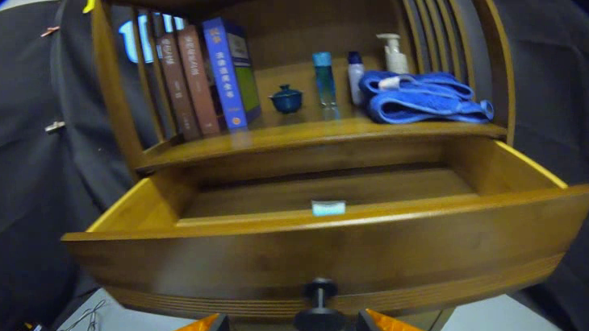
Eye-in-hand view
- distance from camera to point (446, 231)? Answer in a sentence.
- In camera coordinates, point (446, 231) has a depth of 15.1 cm.
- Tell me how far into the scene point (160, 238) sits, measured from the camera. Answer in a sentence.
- In this image, the depth of point (160, 238) is roughly 17.5 cm.
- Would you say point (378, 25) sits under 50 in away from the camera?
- yes
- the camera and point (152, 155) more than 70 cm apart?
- no
